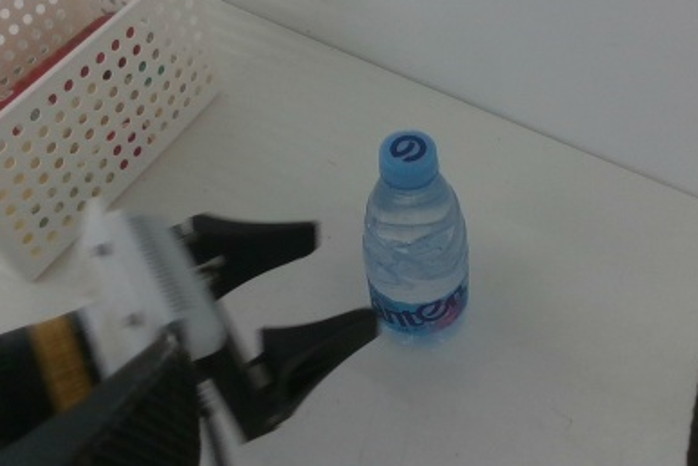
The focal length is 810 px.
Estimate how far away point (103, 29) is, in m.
0.544
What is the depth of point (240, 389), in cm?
38.2
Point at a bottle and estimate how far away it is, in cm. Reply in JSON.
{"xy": [415, 251], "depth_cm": 46.8}
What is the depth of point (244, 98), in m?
0.707
